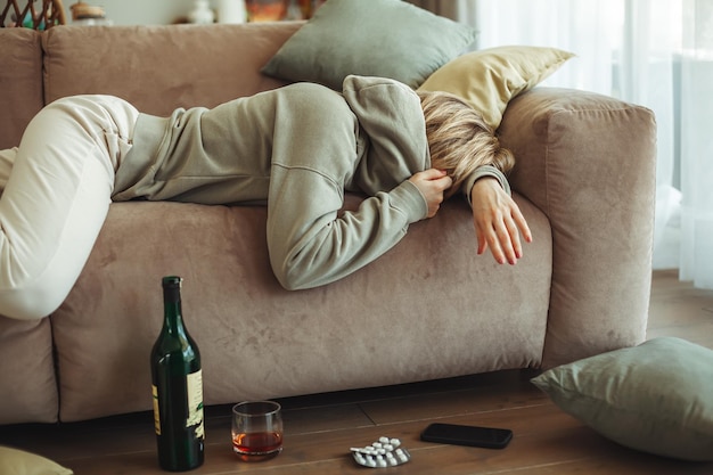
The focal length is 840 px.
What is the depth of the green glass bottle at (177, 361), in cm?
136.9
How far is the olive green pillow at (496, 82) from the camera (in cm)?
197.2
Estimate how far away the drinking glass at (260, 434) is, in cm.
145.5
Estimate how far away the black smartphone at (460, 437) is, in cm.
152.6
